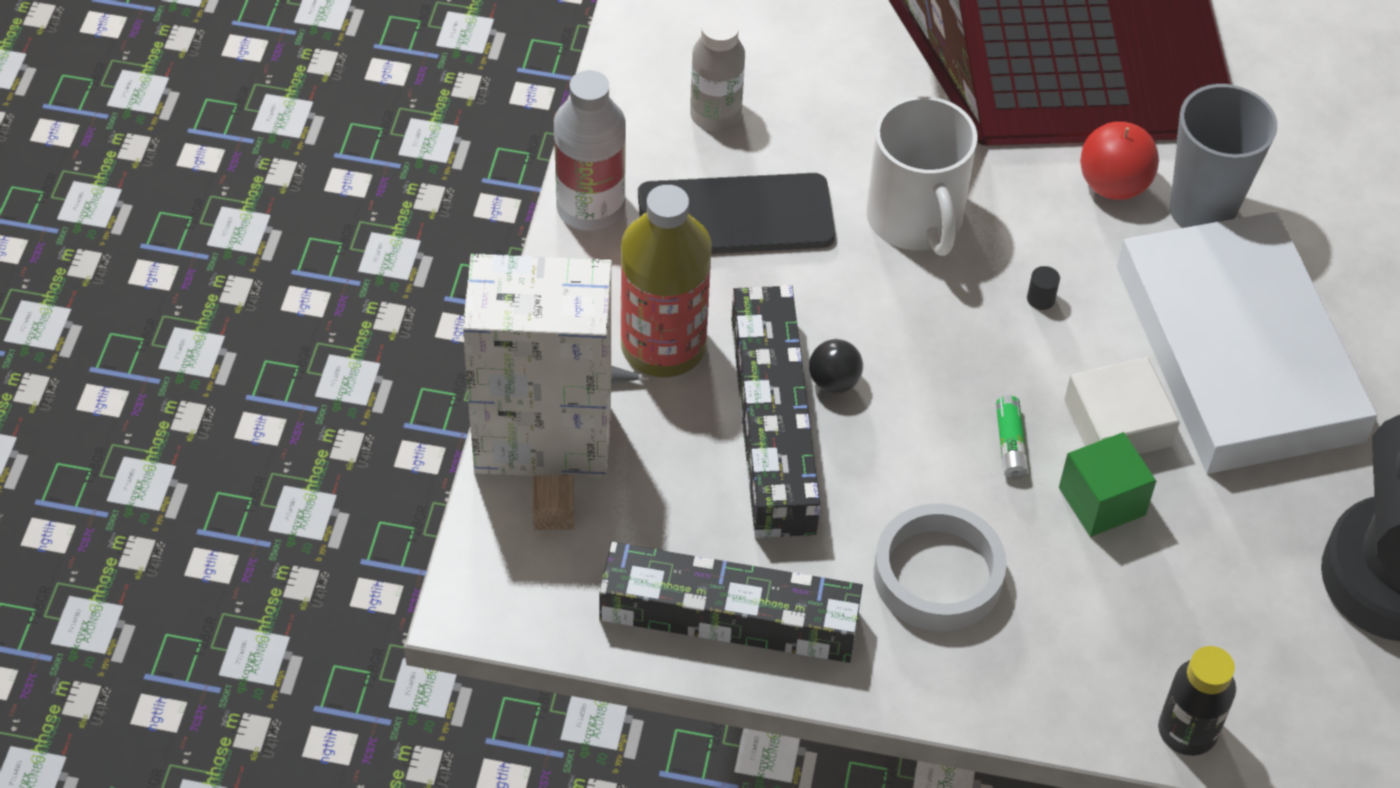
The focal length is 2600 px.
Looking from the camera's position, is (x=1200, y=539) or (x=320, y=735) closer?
(x=1200, y=539)

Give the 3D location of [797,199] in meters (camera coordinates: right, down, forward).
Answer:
(0.078, -0.156, 2.088)

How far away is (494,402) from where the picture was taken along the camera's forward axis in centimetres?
186.0

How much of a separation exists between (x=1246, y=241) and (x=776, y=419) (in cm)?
41.4

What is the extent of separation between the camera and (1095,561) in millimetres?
1908

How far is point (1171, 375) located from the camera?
199.0 centimetres

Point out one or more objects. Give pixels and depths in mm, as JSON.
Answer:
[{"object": "cap", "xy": [1043, 287], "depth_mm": 2019}, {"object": "bottle", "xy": [665, 286], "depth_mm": 1900}]

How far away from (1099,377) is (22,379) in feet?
5.04

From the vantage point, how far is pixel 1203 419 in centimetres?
194.1

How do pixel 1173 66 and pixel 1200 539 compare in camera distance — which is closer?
pixel 1200 539

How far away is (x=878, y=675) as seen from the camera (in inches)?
72.71

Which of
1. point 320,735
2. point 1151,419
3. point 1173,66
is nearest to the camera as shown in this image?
point 1151,419

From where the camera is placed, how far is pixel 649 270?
189.4cm

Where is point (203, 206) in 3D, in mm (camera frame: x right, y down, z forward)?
(-610, -230, 3199)

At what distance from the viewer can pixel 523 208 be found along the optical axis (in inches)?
126.45

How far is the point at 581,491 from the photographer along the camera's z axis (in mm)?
1930

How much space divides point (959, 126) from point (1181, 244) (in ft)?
0.65

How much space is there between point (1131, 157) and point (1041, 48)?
0.17 metres
